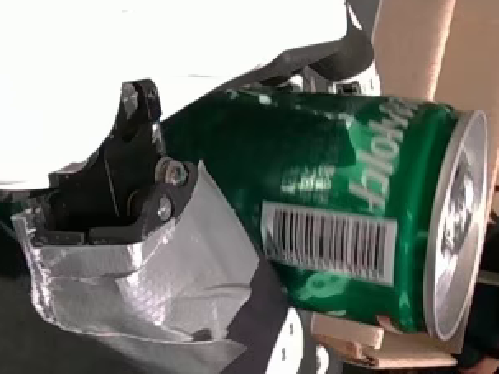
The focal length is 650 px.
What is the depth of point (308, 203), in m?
0.138
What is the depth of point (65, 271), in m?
0.111
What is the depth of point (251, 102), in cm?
15.0
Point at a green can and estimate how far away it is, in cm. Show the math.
Position in the image: (358, 191)
Edges: (300, 307), (339, 97)
Span in the image = sqrt((339 - 300)^2 + (307 - 97)^2) = 214 px
Physical span: about 4.8 cm
Depth = focal length * physical span / span in the image = 650 * 4.8 / 214 = 14.6 cm
